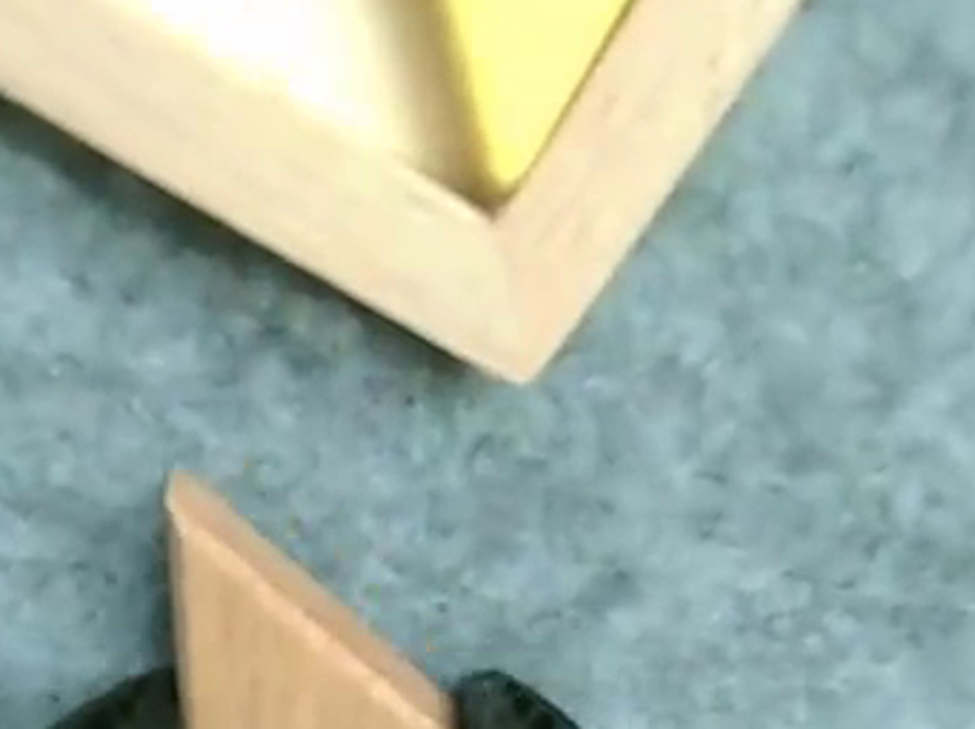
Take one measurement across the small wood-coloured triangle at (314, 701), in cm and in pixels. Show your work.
True span ≈ 2.3 cm
Opposite edges: (181, 714), (438, 690)
Span in the image = √((438 − 181)² + (714 − 690)²) = 258 px
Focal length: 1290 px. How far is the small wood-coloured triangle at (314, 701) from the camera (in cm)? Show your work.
Depth = focal length × true span / span in the image = 1290 × 2.3 / 258 = 11.5 cm
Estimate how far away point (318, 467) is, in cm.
11.0
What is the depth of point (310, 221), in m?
0.093
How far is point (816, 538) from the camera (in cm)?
11.3
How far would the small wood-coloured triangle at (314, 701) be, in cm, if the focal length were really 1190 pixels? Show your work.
Depth = focal length × true span / span in the image = 1190 × 2.3 / 258 = 10.6 cm
